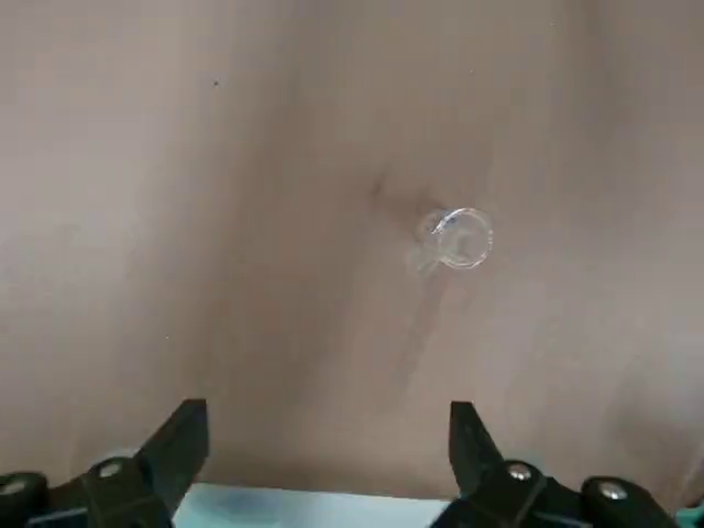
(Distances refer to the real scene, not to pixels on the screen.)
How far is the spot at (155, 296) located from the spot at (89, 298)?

57 mm.

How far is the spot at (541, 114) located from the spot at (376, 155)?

160 mm.

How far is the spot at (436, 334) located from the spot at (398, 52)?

264 mm.

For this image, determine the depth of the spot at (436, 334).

425 mm.

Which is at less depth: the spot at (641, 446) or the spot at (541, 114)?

The spot at (541, 114).

